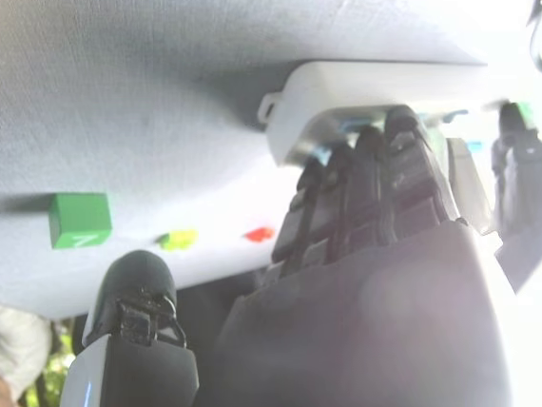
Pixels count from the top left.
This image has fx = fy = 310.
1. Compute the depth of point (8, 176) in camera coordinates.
roughly 8.1 in
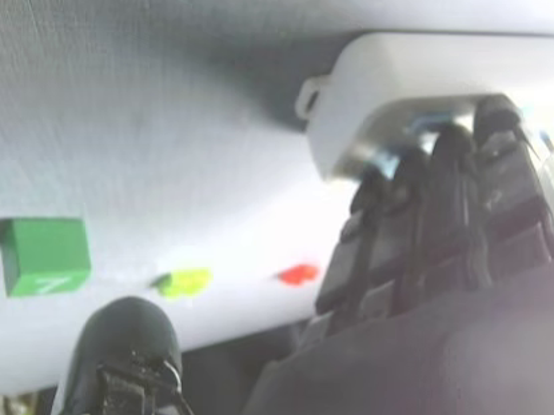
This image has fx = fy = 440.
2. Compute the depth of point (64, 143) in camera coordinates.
roughly 8.3 in
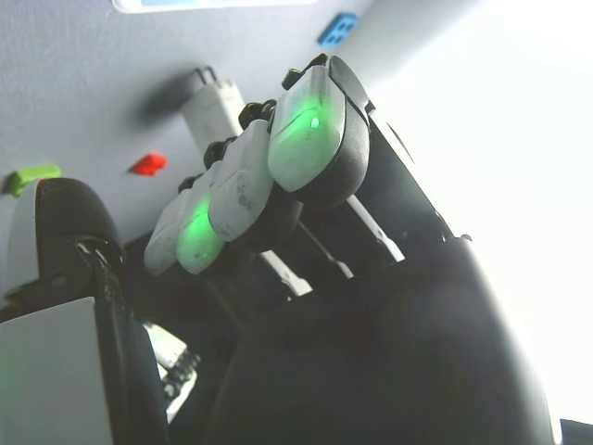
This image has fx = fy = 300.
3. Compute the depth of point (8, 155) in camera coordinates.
roughly 10.8 in
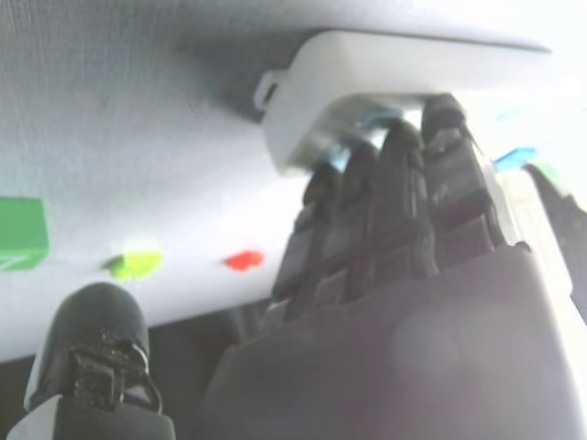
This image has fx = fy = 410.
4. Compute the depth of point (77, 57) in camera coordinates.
roughly 6.4 in
